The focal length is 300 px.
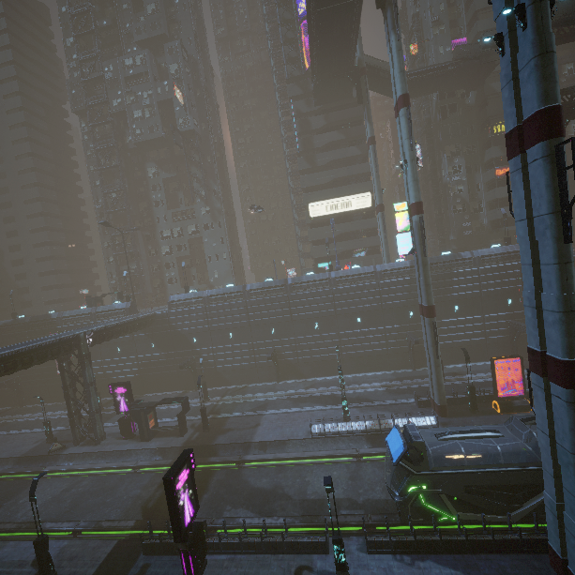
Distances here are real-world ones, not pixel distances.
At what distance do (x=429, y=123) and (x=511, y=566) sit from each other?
5391cm

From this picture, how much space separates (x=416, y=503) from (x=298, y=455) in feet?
34.9

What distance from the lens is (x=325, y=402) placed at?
109 feet

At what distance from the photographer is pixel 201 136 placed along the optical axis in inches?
2179

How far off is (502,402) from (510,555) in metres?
14.7

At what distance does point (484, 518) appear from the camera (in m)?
15.2

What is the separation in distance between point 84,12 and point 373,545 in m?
84.5

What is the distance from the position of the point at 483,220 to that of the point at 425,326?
31.7 m

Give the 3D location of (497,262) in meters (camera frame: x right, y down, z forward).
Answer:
(26.23, -3.12, 38.06)

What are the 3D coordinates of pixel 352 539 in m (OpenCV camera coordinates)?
(3.52, 13.78, 16.28)

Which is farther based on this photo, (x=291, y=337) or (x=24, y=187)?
(x=24, y=187)

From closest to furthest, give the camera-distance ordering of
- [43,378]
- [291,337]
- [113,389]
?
1. [113,389]
2. [291,337]
3. [43,378]

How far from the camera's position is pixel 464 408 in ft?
92.0

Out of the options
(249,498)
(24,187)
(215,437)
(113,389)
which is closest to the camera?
(249,498)

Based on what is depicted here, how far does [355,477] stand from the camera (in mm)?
22489

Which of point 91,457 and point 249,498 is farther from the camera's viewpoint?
point 91,457

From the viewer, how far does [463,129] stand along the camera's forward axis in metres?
48.4

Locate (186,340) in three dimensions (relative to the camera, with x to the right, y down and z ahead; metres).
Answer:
(-14.82, 7.71, 43.43)

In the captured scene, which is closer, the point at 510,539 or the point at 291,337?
the point at 510,539

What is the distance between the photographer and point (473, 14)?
1774 inches

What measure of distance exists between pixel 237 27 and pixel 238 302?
76770mm

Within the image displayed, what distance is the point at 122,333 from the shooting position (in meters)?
36.4

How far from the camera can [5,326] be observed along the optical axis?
4745cm
